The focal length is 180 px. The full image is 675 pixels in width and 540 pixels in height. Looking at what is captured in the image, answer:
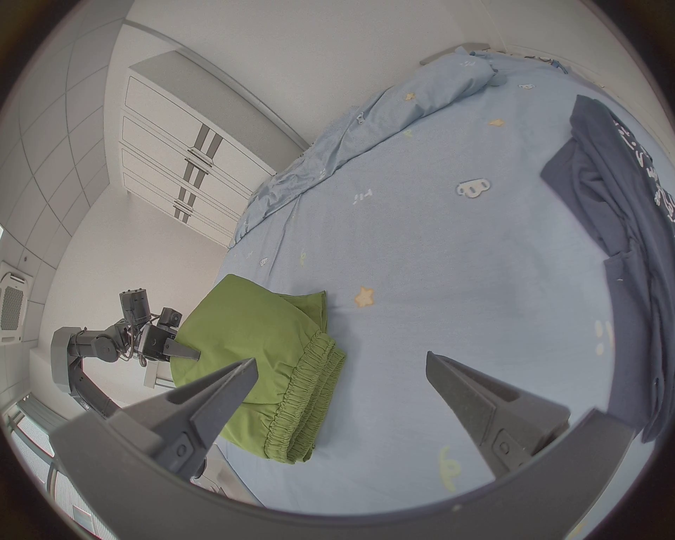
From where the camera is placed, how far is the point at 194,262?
210.2 cm

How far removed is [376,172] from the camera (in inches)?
15.85

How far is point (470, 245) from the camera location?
195 millimetres

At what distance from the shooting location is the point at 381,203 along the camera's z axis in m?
0.340

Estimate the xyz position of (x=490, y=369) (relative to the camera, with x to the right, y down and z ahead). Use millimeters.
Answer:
(147, 94, 129)

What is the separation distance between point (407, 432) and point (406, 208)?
0.317m

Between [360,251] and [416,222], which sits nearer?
[416,222]

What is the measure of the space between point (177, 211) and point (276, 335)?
7.951ft

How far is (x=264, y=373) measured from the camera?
199 millimetres

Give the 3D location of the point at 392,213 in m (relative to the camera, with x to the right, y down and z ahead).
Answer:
(0.099, -0.102, 0.309)

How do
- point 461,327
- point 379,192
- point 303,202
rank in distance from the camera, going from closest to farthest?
point 461,327 < point 379,192 < point 303,202

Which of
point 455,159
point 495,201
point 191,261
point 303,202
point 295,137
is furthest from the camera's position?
point 191,261

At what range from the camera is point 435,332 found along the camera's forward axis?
0.601 feet

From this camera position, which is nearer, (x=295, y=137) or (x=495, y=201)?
(x=495, y=201)

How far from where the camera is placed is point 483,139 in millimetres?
231

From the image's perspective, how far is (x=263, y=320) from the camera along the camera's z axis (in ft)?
0.785

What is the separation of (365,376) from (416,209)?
0.862 feet

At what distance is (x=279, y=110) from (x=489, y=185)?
5.570ft

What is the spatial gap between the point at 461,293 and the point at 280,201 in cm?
78.7

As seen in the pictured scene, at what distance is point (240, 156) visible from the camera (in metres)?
1.087

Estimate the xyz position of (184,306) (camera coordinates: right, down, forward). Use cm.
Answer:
(-210.4, 48.5, 204.8)

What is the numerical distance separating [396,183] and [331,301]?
26.4 centimetres

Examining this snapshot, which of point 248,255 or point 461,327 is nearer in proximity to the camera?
point 461,327
